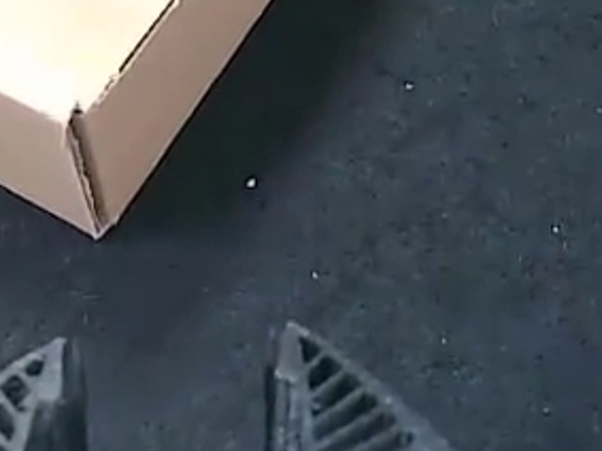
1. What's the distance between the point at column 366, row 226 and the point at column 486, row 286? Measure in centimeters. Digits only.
2.9
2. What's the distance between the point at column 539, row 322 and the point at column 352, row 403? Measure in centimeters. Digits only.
11.1
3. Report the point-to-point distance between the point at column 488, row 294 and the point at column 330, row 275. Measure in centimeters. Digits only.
3.5
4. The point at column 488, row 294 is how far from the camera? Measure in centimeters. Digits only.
22.2
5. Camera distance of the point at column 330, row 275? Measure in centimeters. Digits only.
22.2
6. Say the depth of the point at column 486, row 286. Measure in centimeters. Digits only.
22.3
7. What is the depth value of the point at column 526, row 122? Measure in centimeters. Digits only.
24.2
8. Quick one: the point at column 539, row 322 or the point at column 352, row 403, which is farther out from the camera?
point at column 539, row 322
